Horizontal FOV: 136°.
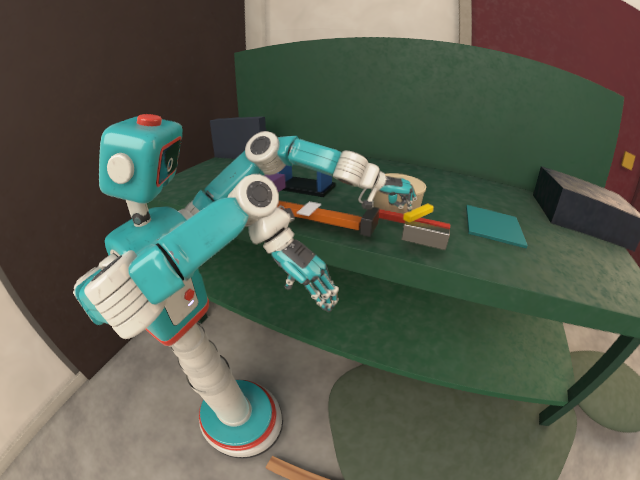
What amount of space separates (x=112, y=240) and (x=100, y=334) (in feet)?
4.544

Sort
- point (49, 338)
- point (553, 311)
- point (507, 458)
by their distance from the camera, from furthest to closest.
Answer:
point (49, 338) > point (507, 458) > point (553, 311)

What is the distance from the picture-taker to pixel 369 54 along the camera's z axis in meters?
1.127

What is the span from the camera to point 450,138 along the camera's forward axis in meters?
1.181

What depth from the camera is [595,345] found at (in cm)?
115.3

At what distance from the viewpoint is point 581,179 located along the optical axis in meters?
0.909

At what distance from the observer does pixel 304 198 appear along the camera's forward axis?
96.9 centimetres

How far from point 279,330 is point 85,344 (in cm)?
124.4

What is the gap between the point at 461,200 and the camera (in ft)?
3.154

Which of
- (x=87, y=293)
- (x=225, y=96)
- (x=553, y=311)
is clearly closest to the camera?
(x=87, y=293)

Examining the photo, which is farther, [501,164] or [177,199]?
[501,164]

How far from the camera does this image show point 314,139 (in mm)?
1516

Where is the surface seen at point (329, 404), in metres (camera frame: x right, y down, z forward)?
(0.044, 0.767, 1.095)

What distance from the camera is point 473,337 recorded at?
3.481ft

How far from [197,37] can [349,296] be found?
192.4cm

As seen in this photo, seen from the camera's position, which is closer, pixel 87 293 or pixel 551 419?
pixel 87 293

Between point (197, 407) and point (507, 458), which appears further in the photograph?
point (197, 407)

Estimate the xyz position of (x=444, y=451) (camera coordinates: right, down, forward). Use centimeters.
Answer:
(53.4, 90.8, 81.7)

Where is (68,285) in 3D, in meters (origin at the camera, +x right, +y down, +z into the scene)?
(-1.359, 0.246, 0.990)

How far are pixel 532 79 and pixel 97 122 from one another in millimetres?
2169

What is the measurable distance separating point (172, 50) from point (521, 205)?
6.874ft

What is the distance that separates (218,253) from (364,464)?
4.767 ft

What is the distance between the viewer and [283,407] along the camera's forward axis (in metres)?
1.160
